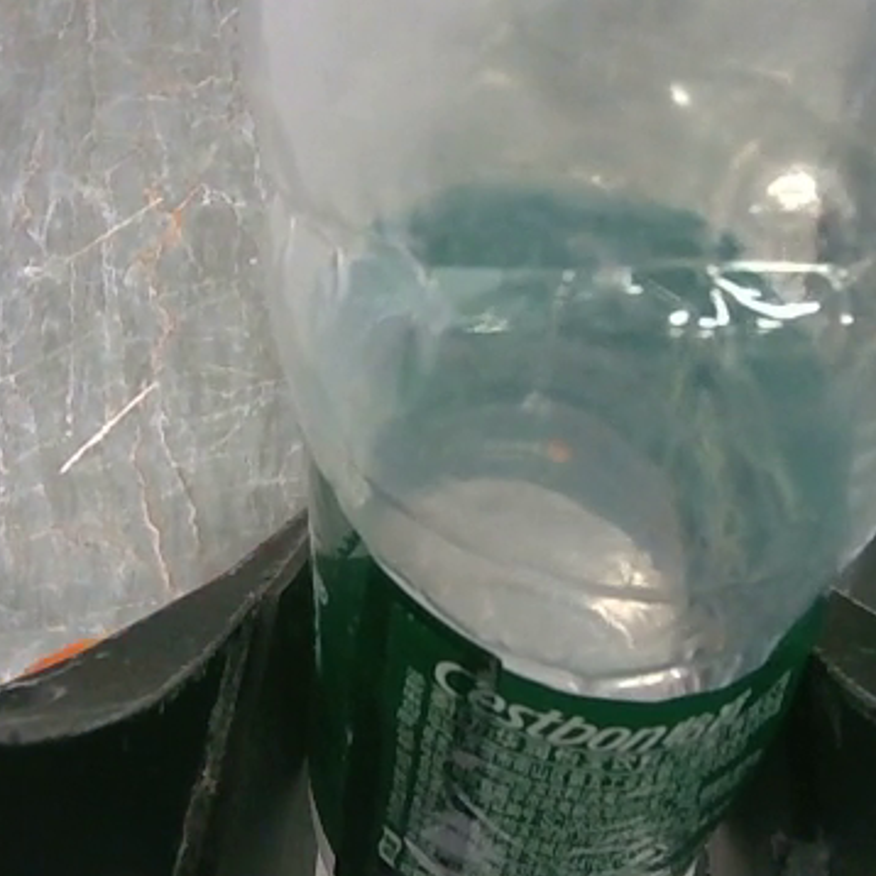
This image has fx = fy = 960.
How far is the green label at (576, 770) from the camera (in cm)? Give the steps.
Real size ≈ 4.2 cm
Opposite edges: (318, 708), (725, 807)
Size in the image = √((725 - 318)² + (807 - 708)²) = 419 px
Depth = focal length × real size / size in the image = 960 × 4.2 / 419 = 9.6 cm
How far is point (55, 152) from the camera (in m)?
0.473
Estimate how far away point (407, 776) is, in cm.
9.1
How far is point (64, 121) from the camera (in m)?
0.472
